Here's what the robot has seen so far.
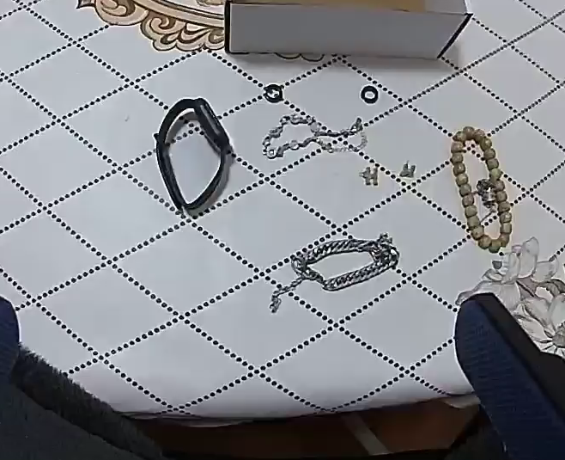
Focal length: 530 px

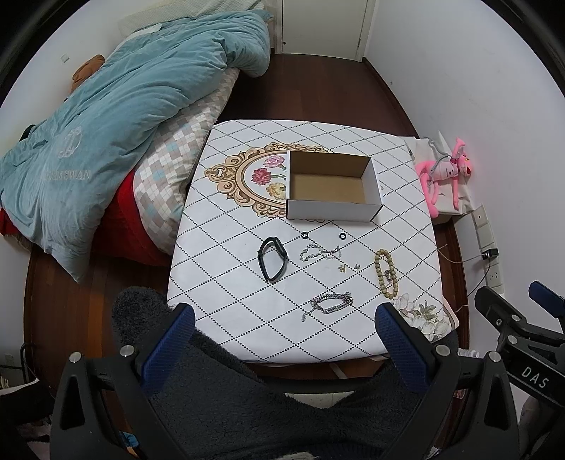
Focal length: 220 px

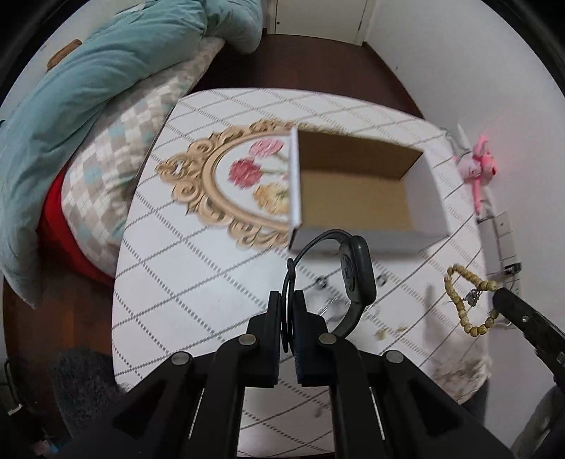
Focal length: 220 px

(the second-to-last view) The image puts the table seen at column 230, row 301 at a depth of 36.4 centimetres.
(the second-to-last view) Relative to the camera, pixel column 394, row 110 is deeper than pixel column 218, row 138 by 80.3 centimetres.
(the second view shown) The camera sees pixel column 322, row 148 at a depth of 50.4 centimetres.
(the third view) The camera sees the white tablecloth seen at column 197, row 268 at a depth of 22.7 centimetres.
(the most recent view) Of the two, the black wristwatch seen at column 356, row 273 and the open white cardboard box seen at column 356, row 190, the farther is the open white cardboard box.
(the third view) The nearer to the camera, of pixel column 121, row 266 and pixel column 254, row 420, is pixel column 254, row 420.
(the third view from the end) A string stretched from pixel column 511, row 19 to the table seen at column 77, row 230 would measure 41.6 centimetres.
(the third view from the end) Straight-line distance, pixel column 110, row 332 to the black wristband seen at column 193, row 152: 14.2 centimetres.
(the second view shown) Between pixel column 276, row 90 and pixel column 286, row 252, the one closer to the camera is pixel column 286, row 252.
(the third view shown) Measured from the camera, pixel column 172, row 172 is 26.6 centimetres away.
